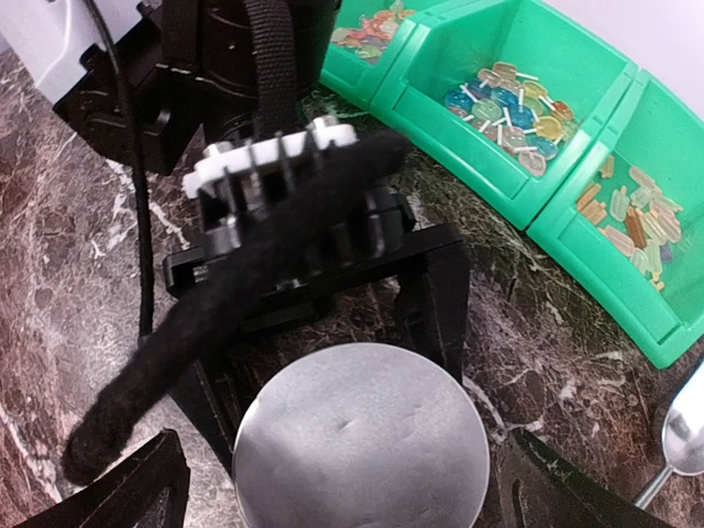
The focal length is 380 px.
(1) Which is nearer to us in this shot, the surface at column 292, row 488 or the surface at column 650, row 331?
Solution: surface at column 292, row 488
(2) Compute the depth of the surface at column 646, row 103 in camera coordinates. I need it in mm. Digits only.
Solution: 208
(3) Less than 200 mm between the lens and the surface at column 253, row 458? Return a boolean.
Solution: true
(4) Distance of the surface at column 305, row 345 from the lens? I need it in mm. Digits only.
Solution: 190
